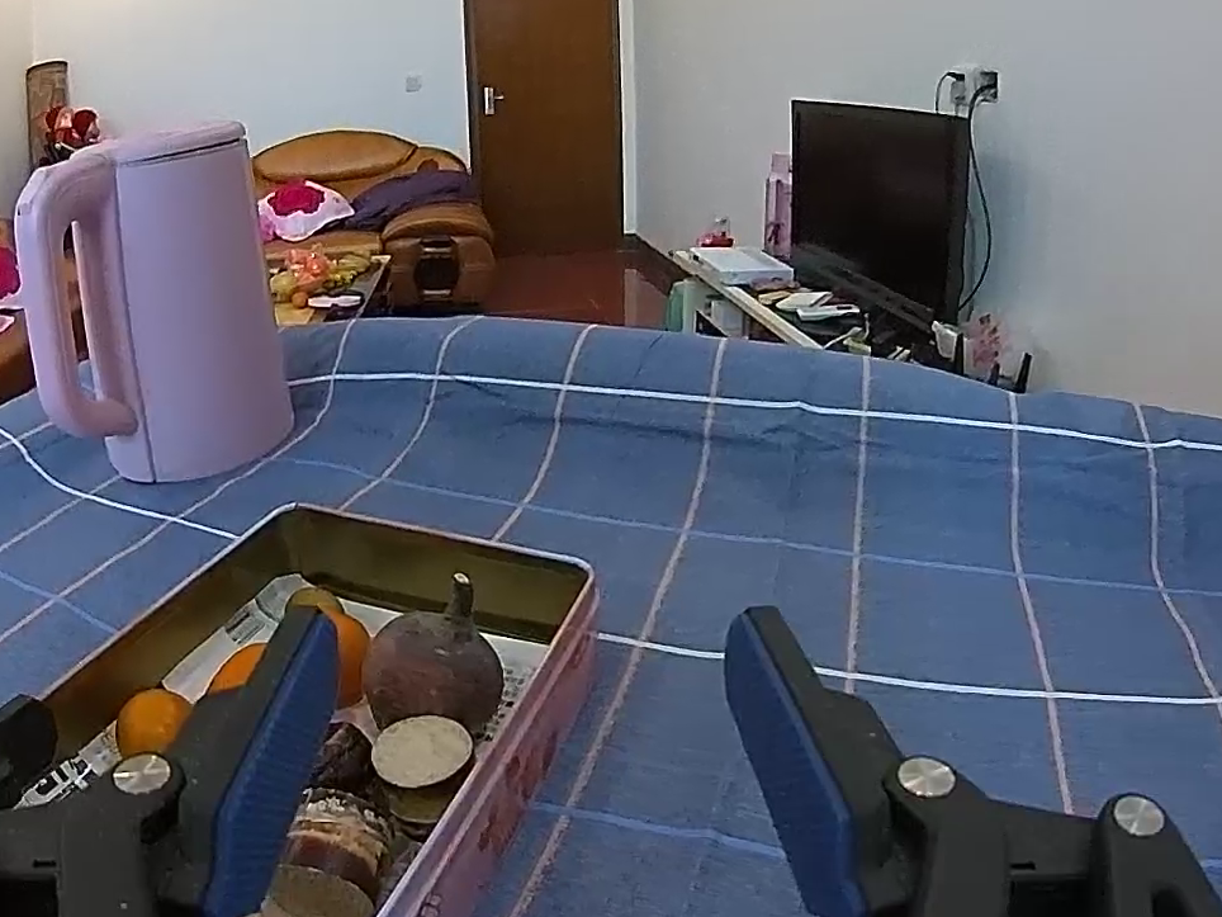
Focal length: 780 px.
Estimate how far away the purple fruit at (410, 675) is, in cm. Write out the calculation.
Real size ≈ 4.7 cm
Opposite edges: (363, 693), (492, 645)
Apparent size = sqrt((492 - 363)^2 + (693 - 645)^2) = 138 px
Distance from the camera = focal length * real size / apparent size = 780 * 4.7 / 138 = 26.6 cm
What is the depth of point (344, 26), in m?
3.802
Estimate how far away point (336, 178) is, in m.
3.653
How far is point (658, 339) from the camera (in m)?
0.472
